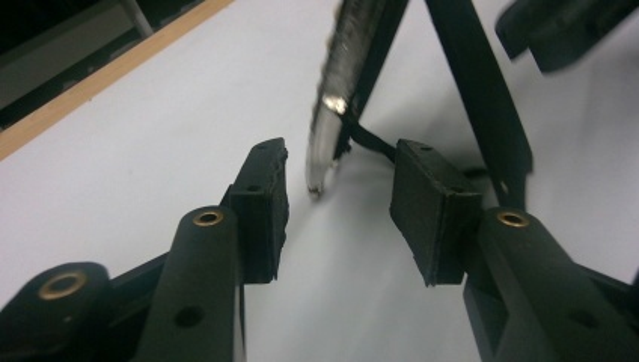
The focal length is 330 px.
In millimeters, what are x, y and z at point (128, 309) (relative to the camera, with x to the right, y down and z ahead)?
(-37, 25, 64)

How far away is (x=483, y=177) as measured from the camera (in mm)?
183

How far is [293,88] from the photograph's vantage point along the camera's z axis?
271mm

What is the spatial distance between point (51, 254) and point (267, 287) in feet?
0.470

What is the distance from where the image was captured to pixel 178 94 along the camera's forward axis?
0.295 meters

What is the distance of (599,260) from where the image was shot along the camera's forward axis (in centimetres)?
14.4

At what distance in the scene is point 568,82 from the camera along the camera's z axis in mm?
221

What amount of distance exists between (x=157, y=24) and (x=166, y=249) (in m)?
1.714

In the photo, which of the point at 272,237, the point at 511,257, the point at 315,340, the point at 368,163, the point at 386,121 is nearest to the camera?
the point at 511,257

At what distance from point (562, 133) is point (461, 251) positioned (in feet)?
0.536

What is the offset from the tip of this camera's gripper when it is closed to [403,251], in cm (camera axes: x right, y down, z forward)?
(3.7, 4.0, 5.6)

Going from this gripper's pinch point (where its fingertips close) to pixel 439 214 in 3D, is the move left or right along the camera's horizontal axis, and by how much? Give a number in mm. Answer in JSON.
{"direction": "right", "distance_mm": 24}

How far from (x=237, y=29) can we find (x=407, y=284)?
1.087 feet

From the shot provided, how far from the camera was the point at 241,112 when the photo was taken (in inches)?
10.28

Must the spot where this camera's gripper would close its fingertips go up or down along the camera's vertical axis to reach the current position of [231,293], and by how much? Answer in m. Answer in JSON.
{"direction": "down", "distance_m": 0.024}

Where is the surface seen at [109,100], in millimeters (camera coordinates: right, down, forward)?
(-200, -77, 309)

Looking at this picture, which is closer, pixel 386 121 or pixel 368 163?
pixel 368 163

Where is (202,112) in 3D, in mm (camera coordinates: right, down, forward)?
(-97, -57, 270)

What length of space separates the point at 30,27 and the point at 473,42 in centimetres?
186.6

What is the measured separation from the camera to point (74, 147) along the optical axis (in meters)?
0.269

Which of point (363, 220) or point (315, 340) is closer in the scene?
point (315, 340)

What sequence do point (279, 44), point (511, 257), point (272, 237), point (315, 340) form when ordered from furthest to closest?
point (279, 44)
point (315, 340)
point (272, 237)
point (511, 257)

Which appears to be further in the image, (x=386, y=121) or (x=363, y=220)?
(x=386, y=121)

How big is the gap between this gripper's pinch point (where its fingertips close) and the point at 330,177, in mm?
94

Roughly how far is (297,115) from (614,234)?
19.6 centimetres

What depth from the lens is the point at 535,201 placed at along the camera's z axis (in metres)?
0.168

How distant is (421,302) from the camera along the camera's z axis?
0.146m
